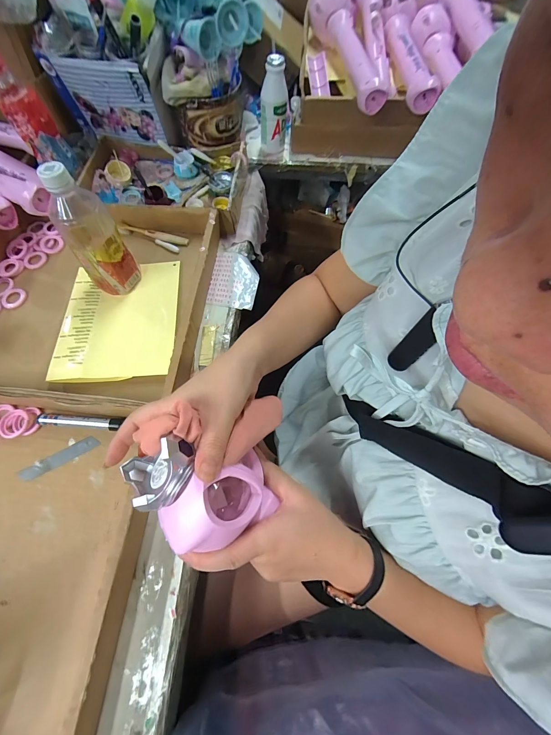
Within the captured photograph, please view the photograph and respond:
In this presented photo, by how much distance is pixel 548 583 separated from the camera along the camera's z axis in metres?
0.18

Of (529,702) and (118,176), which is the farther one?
(118,176)

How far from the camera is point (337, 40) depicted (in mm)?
594

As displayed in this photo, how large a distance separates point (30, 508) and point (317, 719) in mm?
380

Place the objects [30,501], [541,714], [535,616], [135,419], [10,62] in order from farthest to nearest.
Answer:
[10,62] > [30,501] > [135,419] > [535,616] > [541,714]

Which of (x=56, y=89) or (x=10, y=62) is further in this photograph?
(x=56, y=89)

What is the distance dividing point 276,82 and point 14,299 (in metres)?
0.60

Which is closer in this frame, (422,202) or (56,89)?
(422,202)

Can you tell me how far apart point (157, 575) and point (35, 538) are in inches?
5.95

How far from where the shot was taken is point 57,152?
46.4cm

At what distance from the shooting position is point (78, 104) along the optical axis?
1.595ft

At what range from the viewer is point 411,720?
326 millimetres

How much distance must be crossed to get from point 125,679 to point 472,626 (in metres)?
0.34

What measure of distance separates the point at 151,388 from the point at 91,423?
0.279 feet

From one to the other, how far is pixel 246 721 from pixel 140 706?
10.5 cm

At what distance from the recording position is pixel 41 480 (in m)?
0.36

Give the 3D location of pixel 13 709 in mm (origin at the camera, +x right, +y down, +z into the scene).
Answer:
(-250, 322, 283)

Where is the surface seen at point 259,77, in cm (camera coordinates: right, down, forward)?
(-4.1, -68.7, 66.8)

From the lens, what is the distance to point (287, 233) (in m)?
0.89

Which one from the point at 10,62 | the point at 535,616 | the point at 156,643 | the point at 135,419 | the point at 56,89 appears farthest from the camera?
the point at 56,89

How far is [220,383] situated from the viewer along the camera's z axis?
0.25m

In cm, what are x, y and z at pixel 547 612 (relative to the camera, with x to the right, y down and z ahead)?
(14.6, 13.1, 17.8)

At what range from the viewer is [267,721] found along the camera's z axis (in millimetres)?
310
